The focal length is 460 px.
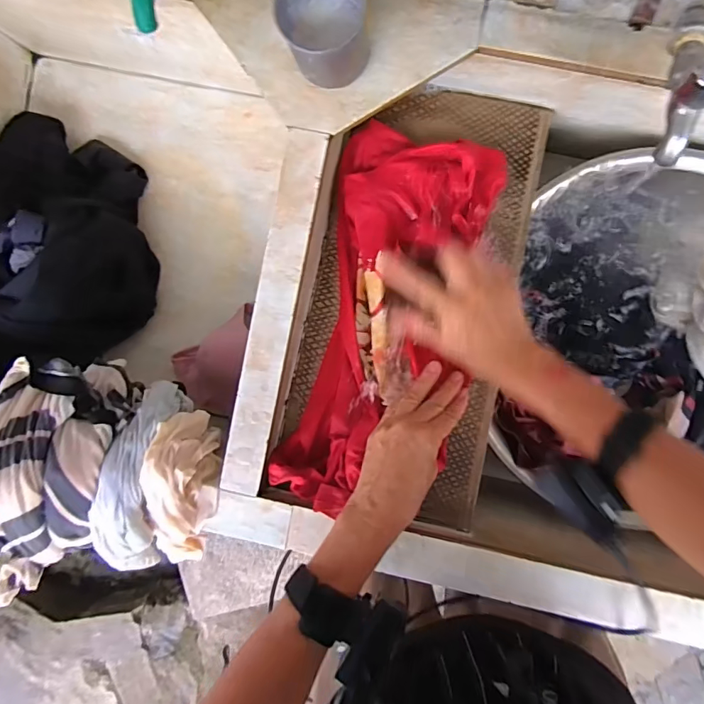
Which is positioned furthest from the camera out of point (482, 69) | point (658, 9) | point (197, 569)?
point (197, 569)

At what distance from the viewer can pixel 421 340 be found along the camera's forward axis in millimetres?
440

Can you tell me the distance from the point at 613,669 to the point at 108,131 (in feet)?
3.004

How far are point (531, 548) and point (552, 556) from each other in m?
0.020

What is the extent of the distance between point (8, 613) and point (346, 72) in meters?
1.824

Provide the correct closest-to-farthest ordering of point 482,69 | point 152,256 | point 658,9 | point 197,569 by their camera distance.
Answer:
1. point 658,9
2. point 482,69
3. point 152,256
4. point 197,569

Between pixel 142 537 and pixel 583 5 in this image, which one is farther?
pixel 142 537

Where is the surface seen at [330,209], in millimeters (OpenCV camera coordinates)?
(-22, -154, 484)

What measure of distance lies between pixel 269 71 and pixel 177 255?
331mm

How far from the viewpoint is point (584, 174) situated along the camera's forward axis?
0.473 m

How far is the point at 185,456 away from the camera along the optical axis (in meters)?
0.442

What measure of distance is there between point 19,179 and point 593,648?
853 millimetres

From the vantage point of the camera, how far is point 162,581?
1.535 meters

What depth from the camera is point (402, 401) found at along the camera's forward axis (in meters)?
0.440

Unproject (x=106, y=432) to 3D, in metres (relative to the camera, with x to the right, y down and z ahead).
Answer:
(-0.230, 0.074, 0.454)

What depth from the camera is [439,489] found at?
1.543 feet

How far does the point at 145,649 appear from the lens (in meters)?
1.458

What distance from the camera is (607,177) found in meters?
0.469

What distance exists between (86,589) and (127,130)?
155.7cm

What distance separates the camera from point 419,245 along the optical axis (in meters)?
0.445

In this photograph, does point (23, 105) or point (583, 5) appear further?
point (23, 105)

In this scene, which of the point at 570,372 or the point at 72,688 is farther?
the point at 72,688

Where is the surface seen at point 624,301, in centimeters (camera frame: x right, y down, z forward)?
(30.9, -5.8, 49.7)
